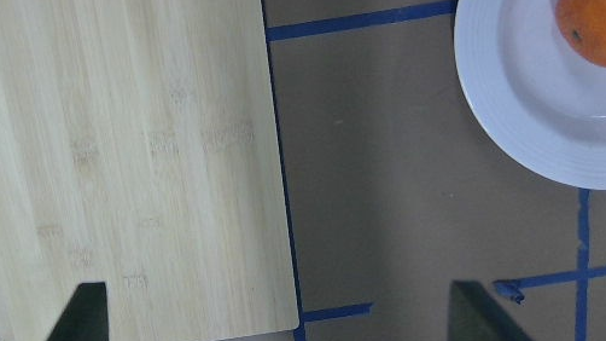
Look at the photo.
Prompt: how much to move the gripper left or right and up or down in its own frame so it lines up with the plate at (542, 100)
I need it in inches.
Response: right: 8.6 inches, up: 1.1 inches

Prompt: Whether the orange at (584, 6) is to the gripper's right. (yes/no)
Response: yes

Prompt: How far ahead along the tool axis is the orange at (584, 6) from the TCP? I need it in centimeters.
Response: approximately 21.7 centimeters

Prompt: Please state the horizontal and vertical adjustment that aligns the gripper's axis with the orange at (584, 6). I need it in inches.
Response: right: 8.7 inches, up: 3.7 inches

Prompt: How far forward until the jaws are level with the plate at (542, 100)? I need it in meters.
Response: approximately 0.255 meters

